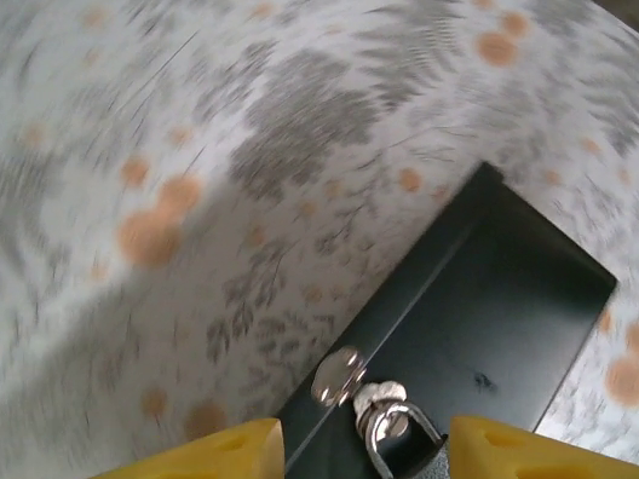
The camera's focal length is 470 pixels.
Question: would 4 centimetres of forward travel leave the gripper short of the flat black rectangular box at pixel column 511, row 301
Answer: yep

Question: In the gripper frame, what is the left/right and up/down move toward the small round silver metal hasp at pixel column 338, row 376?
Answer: left: 0.9 centimetres and down: 4.0 centimetres

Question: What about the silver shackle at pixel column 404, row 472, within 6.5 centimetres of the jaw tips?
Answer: nope

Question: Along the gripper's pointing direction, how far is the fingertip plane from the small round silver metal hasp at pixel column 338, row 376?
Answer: approximately 6.8 centimetres

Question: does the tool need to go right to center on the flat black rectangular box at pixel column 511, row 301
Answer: yep

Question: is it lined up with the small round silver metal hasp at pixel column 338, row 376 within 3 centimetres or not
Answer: nope

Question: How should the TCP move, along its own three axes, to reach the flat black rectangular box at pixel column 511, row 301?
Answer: right: 6.3 centimetres, down: 2.9 centimetres and forward: 10.3 centimetres

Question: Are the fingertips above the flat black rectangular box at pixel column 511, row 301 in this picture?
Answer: nope

